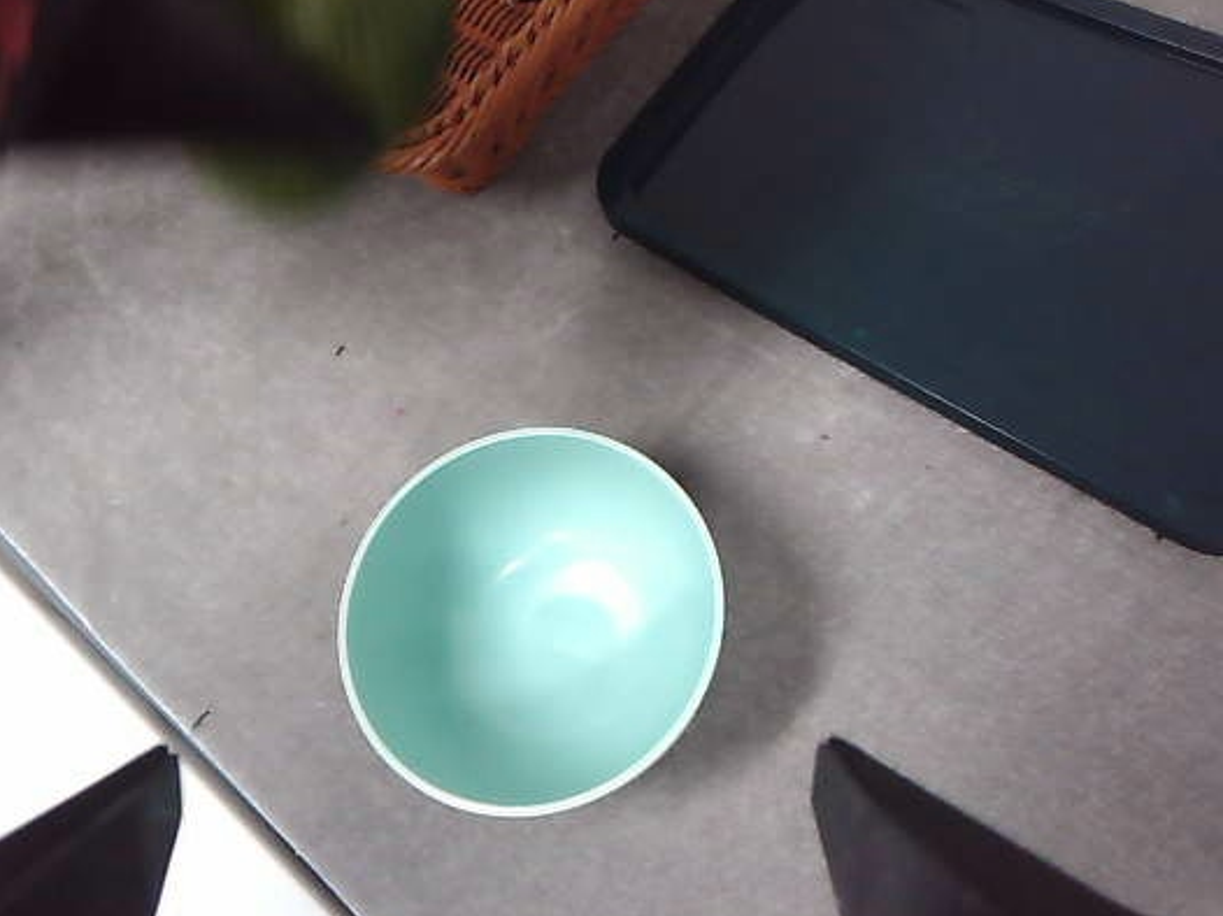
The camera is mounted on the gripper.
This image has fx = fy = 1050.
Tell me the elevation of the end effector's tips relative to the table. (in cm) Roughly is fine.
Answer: 23
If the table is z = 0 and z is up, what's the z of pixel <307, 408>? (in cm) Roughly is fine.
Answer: 0
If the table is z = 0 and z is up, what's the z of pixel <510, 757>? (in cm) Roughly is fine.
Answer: 2
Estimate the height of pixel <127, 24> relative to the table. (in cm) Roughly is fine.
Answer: 22
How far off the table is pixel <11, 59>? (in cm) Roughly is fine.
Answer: 22
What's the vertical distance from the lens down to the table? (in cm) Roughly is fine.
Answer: 35
